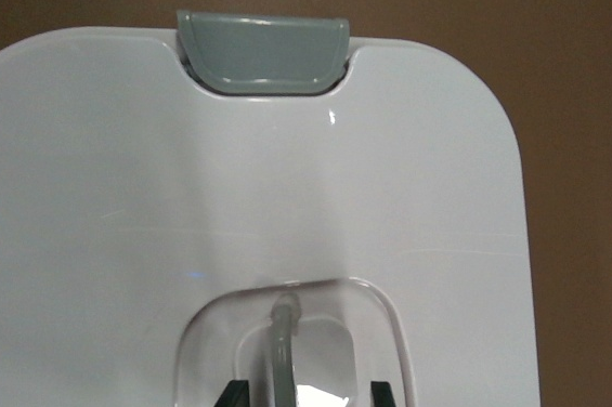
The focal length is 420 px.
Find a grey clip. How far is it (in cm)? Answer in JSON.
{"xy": [238, 54], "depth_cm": 15.3}
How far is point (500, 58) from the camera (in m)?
0.367
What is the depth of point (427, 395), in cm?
18.2
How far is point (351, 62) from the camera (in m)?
0.169
